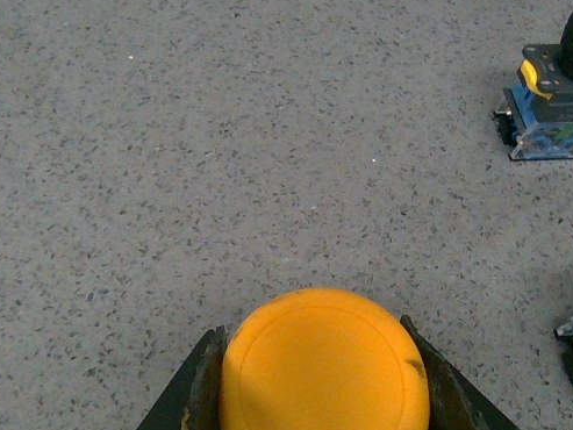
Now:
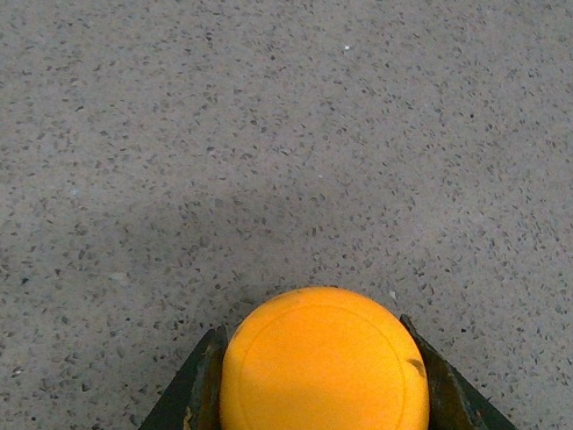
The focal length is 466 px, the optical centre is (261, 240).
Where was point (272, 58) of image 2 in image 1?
out of view
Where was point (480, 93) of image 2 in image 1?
out of view
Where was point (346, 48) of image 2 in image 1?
out of view
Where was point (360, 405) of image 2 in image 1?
moved
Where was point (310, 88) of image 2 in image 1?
out of view
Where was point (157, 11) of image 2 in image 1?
out of view
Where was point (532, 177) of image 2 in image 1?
out of view
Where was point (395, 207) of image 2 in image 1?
out of view
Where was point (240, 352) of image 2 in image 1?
moved
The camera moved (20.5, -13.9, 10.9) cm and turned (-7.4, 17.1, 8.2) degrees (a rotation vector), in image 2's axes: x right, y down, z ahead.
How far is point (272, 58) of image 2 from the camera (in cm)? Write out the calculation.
Same point in image 1: out of view, so can't triangulate
Estimated depth ≈ 20.7 cm
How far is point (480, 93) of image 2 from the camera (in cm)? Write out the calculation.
Same point in image 1: out of view, so can't triangulate
Estimated depth ≈ 22.2 cm
